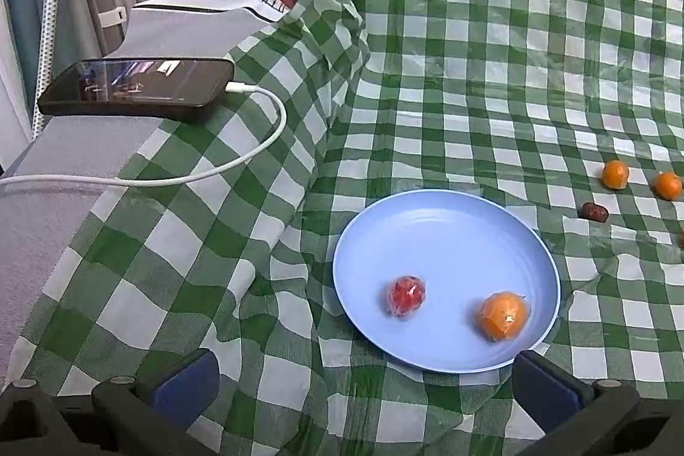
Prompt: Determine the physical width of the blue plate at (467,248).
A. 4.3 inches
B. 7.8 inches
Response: B.

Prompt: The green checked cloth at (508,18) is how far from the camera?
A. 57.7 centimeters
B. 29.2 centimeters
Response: A.

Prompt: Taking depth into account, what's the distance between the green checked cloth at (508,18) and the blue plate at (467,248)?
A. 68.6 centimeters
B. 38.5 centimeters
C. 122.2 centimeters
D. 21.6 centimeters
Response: B.

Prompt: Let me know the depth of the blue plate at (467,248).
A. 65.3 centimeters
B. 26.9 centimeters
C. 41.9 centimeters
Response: C.

